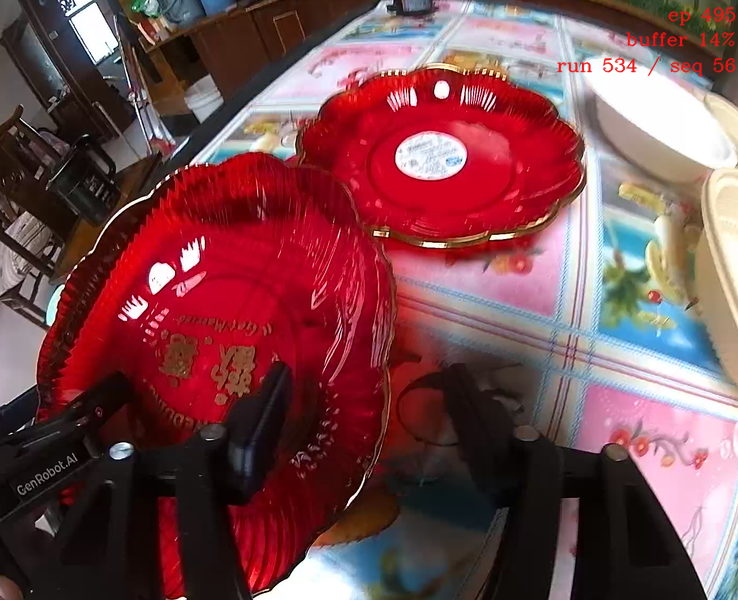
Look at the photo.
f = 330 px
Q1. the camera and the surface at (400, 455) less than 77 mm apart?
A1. no

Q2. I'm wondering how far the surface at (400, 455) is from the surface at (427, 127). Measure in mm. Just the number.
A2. 191

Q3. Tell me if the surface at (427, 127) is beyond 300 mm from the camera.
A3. no

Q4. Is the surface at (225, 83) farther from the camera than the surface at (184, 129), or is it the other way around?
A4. surface at (184, 129)

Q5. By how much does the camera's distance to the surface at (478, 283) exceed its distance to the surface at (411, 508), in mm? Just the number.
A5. 37

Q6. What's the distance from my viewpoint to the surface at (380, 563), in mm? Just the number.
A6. 96

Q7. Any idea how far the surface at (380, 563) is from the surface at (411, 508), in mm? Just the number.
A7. 27

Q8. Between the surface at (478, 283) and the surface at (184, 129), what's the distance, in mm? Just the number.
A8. 2270

